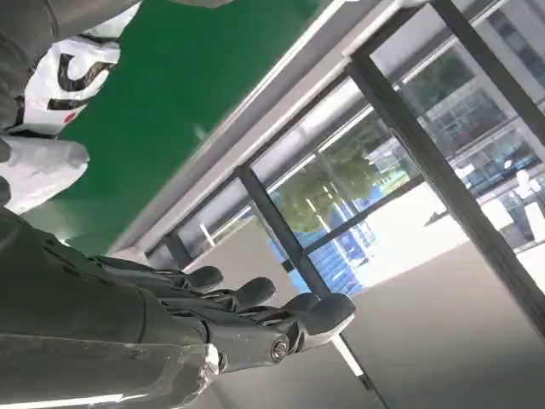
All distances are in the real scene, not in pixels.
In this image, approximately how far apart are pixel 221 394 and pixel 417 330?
217.3cm

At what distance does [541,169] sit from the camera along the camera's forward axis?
7.785ft

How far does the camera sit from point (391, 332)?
288.2 cm

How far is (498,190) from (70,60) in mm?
2725

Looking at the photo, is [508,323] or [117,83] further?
[508,323]

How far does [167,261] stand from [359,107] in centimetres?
265.8

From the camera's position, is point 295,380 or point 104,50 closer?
point 104,50

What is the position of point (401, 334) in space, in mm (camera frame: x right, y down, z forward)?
(989, 1001, 2849)

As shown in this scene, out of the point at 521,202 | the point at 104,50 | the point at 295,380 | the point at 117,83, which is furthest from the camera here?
the point at 295,380

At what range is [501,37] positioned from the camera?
91.01 inches

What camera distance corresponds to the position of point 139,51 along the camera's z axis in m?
0.582

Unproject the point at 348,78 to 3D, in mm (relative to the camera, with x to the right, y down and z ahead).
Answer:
(578, -959, 2835)

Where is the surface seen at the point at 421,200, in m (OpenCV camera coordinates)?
(1.114, -0.028, 2.788)

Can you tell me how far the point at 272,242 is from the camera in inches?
132.98

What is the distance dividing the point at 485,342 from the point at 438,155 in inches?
52.91

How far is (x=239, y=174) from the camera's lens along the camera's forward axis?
3415mm

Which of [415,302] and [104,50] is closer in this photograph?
[104,50]

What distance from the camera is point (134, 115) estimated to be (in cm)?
71.2

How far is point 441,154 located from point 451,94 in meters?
0.405

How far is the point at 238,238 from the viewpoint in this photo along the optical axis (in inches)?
132.20

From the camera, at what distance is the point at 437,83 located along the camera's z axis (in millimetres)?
2533

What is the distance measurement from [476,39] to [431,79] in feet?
1.110

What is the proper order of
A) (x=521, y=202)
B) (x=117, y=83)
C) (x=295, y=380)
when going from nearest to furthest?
(x=117, y=83)
(x=521, y=202)
(x=295, y=380)
